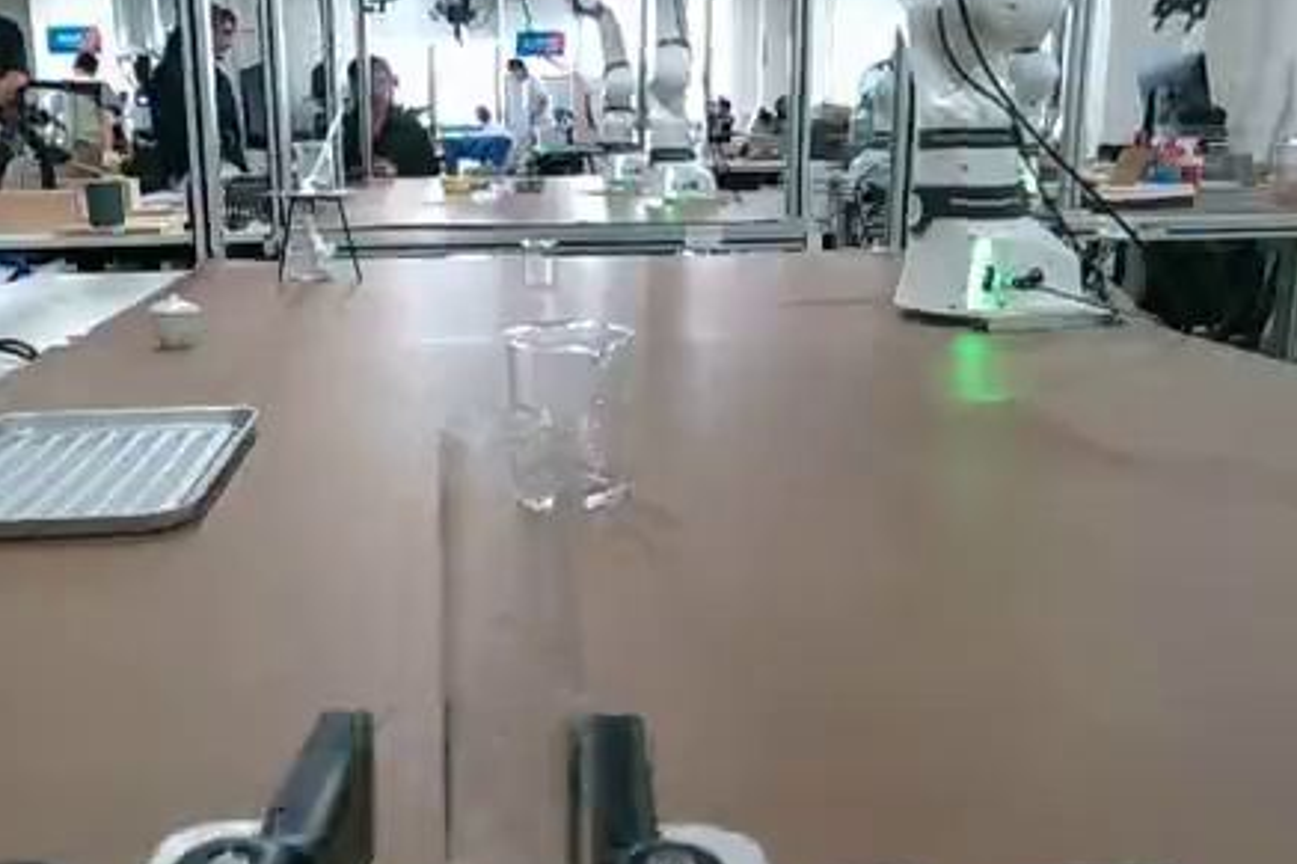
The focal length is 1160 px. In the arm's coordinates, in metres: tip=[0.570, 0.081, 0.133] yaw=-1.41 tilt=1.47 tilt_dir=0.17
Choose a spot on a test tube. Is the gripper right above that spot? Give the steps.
Test tube: at (503, 711)
Going straight down, the gripper lands at: (484, 769)
Offset right in the image ≈ 0.005 m
Offset up in the image ≈ -0.022 m (as if seen from straight overhead; perspective puts the point's pixel above the landing spot)
Image right, in the arm's axes = (cos(yaw), sin(yaw)) = (cos(-1.41), sin(-1.41)) = (0.160, -0.987)
Image up, in the arm's axes = (-sin(yaw), cos(yaw)) = (0.987, 0.160)
Move = offset right · image right + offset up · image up = 0.005 · (0.160, -0.987) + (-0.022) · (0.987, 0.160) = (-0.021, -0.008) m
New position = tip + move = (0.570, 0.081) + (-0.021, -0.008) = (0.549, 0.073) m
Distance to move = √((-0.021)² + (-0.008)²) = 0.022 m
Lined up (within 0.02 m)? 0.022 ≥ 0.02, so no
